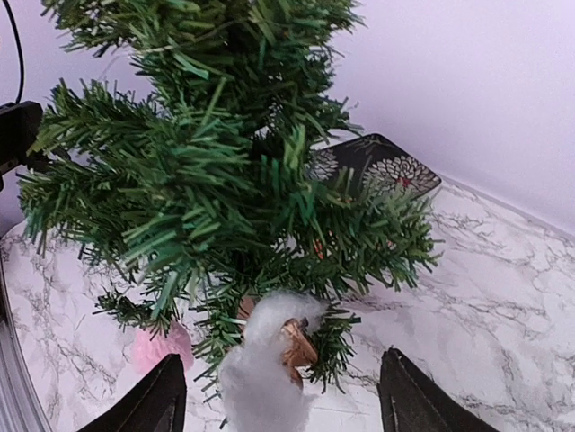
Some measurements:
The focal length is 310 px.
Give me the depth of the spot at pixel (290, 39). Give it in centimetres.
about 11.6cm
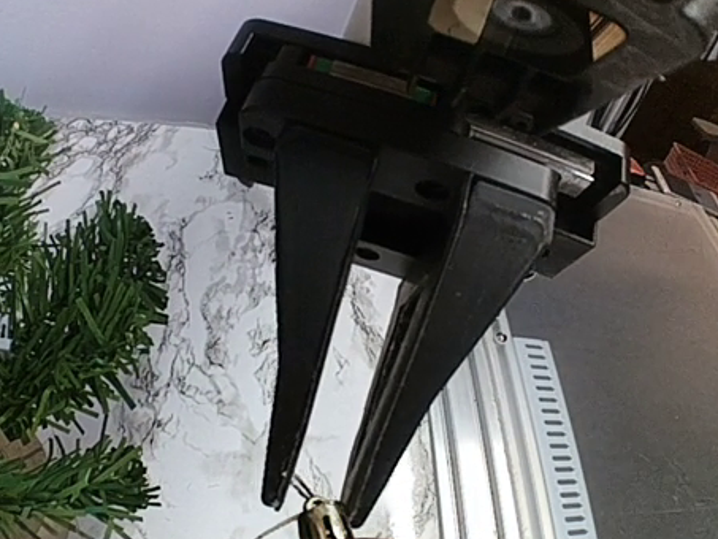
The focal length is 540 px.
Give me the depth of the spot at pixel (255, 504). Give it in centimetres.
about 31.4cm
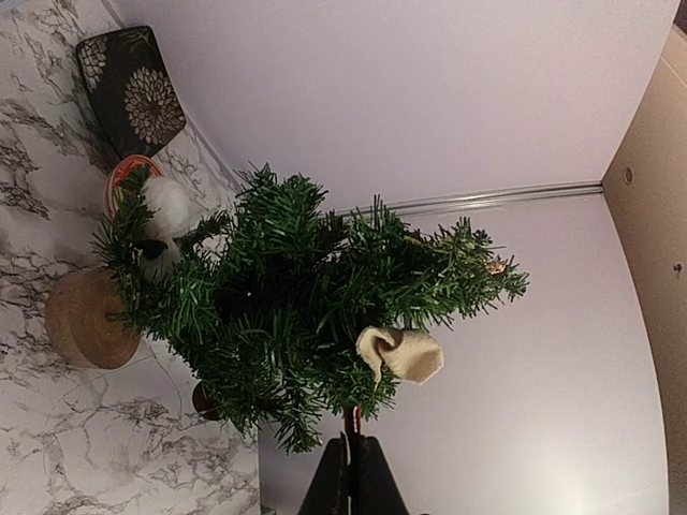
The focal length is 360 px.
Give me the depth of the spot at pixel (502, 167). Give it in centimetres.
about 80.9cm
